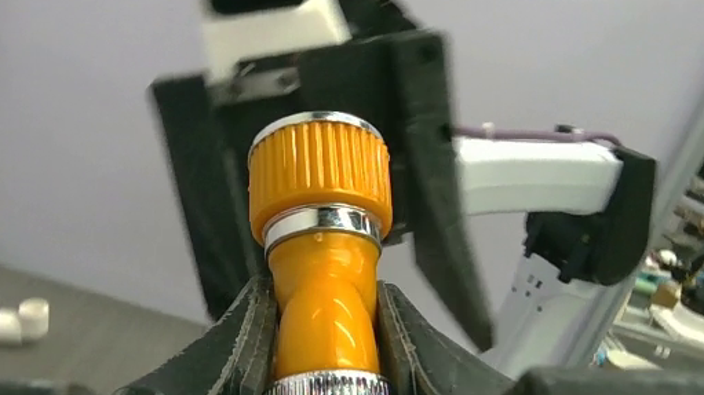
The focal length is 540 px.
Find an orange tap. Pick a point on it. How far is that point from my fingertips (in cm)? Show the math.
Where the fingertips would meet: at (327, 290), depth ≈ 14.9 cm
Orange tap: at (318, 163), depth ≈ 12.7 cm
Forward = object depth - fingertip depth = 12.7 - 14.9 = -2.2 cm
Right of the fingertips ≈ -0.2 cm
Down from the fingertips ≈ -3.3 cm
Distance = √(forward² + right² + down²) = √((-2.2)² + (-0.2)² + (-3.3)²) = 4.0 cm
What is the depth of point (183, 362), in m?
0.090
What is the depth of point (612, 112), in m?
0.750
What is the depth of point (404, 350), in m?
0.095
